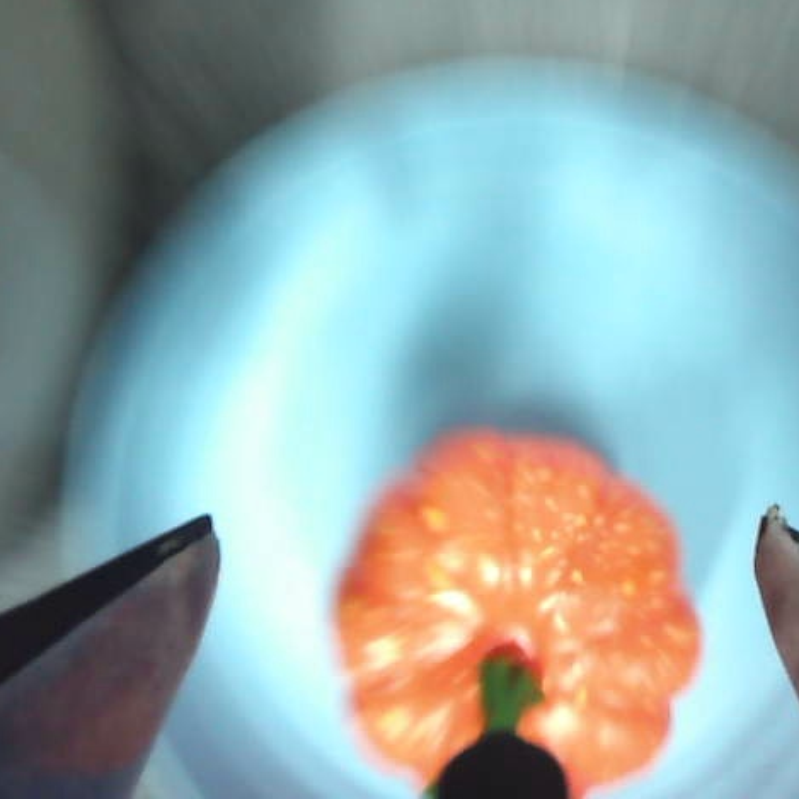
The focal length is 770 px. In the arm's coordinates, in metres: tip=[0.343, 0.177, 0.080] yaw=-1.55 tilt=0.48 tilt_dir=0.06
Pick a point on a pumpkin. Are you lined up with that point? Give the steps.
Pumpkin: pixel (520, 612)
Where the gripper would land: (490, 531)
Offset right in the picture ~ 0.006 m
Offset up in the picture ~ -0.015 m
Picture right, in the arm's axes = (cos(yaw), sin(yaw)) = (cos(-1.55), sin(-1.55)) = (0.021, -1.000)
Picture up, in the arm's axes = (-sin(yaw), cos(yaw)) = (1.000, 0.021)
Move = offset right * picture right + offset up * picture up = 0.006 * (0.021, -1.000) + (-0.015) * (1.000, 0.021) = (-0.015, -0.006) m
New position = tip + move = (0.343, 0.177) + (-0.015, -0.006) = (0.328, 0.171) m
Length of the move = sqrt((-0.015)**2 + (-0.006)**2) = 0.016 m
Lined up (within 0.02 m)? 0.016 < 0.02, so yes
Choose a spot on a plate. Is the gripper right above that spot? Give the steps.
Plate: pixel (513, 235)
Where the gripper would land: (490, 531)
Offset right in the picture ~ 0.004 m
Offset up in the picture ~ 0.073 m
Picture right, in the arm's axes = (cos(yaw), sin(yaw)) = (cos(-1.55), sin(-1.55)) = (0.021, -1.000)
Picture up, in the arm's axes = (-sin(yaw), cos(yaw)) = (1.000, 0.021)
Move = offset right * picture right + offset up * picture up = 0.004 * (0.021, -1.000) + 0.073 * (1.000, 0.021) = (0.073, -0.002) m
New position = tip + move = (0.343, 0.177) + (0.073, -0.002) = (0.416, 0.175) m
Length of the move = sqrt(0.073**2 + (-0.002)**2) = 0.073 m
Lined up (within 0.02 m)? 0.073 >= 0.02, so no
